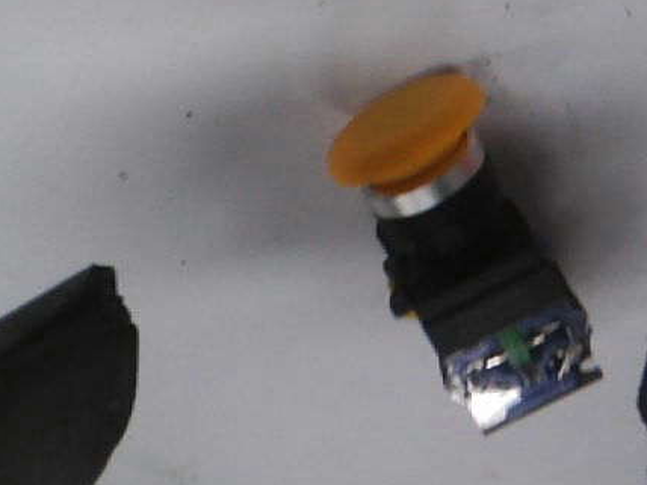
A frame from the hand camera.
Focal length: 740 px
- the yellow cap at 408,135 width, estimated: 3.8 centimeters.
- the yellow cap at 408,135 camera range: 15.6 centimeters.
